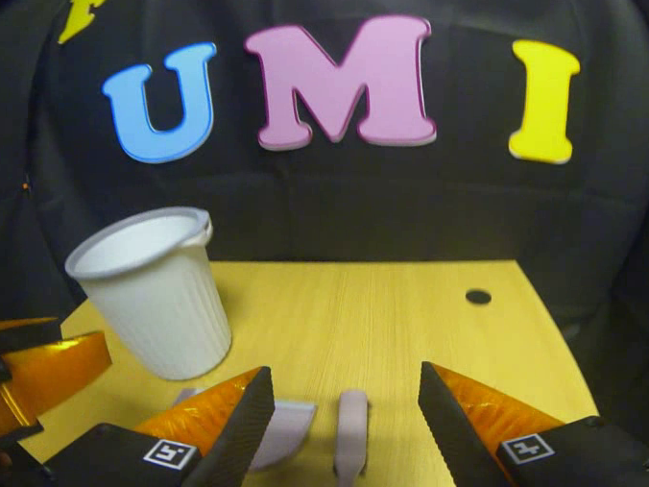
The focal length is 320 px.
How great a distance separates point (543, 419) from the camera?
0.06 meters

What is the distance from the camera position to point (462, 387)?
0.326 feet

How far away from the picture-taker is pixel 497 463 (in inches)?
1.97

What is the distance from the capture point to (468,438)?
6.7 centimetres

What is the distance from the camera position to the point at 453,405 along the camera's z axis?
8.9cm

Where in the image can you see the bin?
(157,293)

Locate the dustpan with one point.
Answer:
[288,430]

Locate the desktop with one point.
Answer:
[392,327]

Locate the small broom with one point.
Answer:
(349,450)
